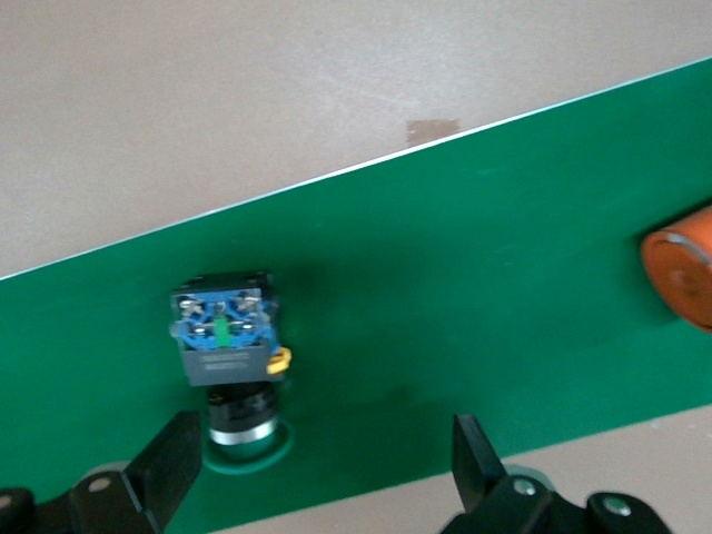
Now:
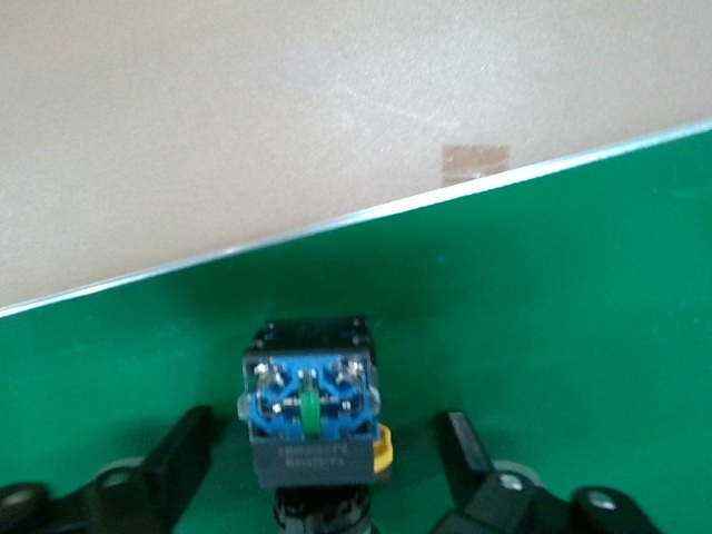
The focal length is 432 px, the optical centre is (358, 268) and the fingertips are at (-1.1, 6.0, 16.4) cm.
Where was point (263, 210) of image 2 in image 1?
[264, 179]
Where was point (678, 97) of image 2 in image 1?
[588, 75]
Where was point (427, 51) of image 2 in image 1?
[391, 45]
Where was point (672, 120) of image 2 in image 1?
[585, 94]
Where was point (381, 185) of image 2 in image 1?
[358, 154]
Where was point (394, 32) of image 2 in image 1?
[363, 31]
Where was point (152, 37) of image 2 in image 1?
[169, 40]
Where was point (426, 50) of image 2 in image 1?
[390, 45]
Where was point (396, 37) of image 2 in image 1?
[365, 35]
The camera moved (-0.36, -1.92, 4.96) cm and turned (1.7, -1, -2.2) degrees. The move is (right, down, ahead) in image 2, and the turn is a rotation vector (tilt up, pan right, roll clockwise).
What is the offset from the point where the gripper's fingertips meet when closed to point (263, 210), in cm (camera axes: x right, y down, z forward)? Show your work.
Same point in image 1: (264, 179)
Lens distortion: small
Without the rotation = (264, 179) rotated by (-1.7, 1, 2.2) degrees = (276, 189)
Parallax in y = 189 − 210 = -21 px
Pixels from centre = 189 − 268 = -79 px
Depth = (focal length × move down − pixels from centre × move ahead) / parallax = (432 × (-1.92) − (-79) × 4.96) / (-21) = (-829.44 − (-391.84)) / (-21) = -437.6 / (-21) = 20.8 cm
Right of the camera = (x − centre x) × depth / focal length = (263 − 358) × 20.8 / 432 = -4.6 cm
Down from the camera = (y − centre y) × depth / focal length = (210 − 268) × 20.8 / 432 = -2.8 cm
From the fingertips = (right, down, depth) − fingertips = (-4.6, -2.8, 20.8) − (-1.1, 6.0, 16.4) = (-3.5, -8.8, 4.4) cm
Between the fingers? no
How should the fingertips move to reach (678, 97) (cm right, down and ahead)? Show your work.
Same point in image 1: (588, 75)
Lens distortion: small
Without the rotation = (588, 75) rotated by (-1.7, 1, 2.2) degrees = (602, 97)
Parallax in x = 602 − 678 = -76 px
Pixels from centre = 602 − 358 = 244 px
Depth = (focal length × move right − pixels from centre × move ahead) / parallax = (432 × (-0.36) − 244 × 4.96) / (-76) = (-155.52 − 1210.24) / (-76) = -1365.76 / (-76) = 18.0 cm
Right of the camera ≈ 13.5 cm
Down from the camera ≈ -7.2 cm
From the fingertips = (right, down, depth) − fingertips = (13.5, -7.2, 18.0) − (-1.1, 6.0, 16.4) = (14.6, -13.2, 1.6) cm
Between the fingers? no
